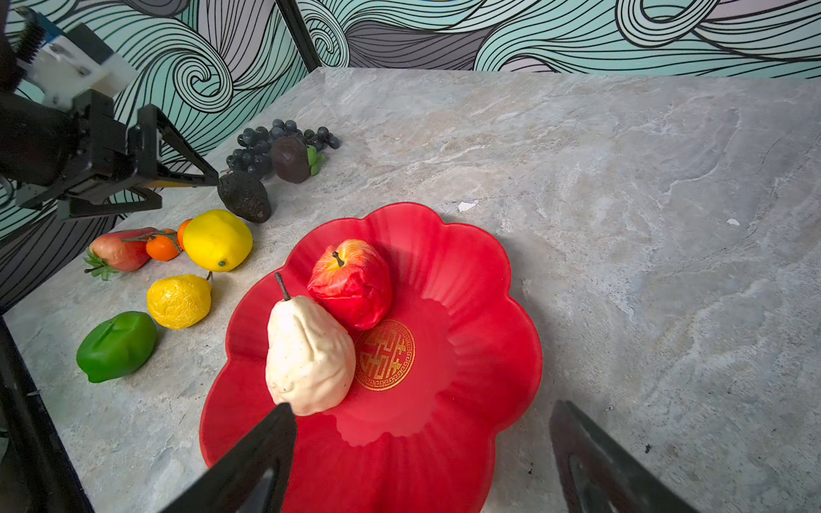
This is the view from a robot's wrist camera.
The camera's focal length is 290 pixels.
Q: To measure how far the red apple is from the gripper, holding the tape's zero end at the red apple, which way would the tape run as seen from the camera, right or left?
A: right
Q: If the gripper's shell got scuffed by the beige pear, which side, left or right in the camera's view, would the scuff least likely be on?
A: right
Q: To approach the red apple from its side facing away from the gripper, should you come in from the right or left, in the camera's view?
A: left
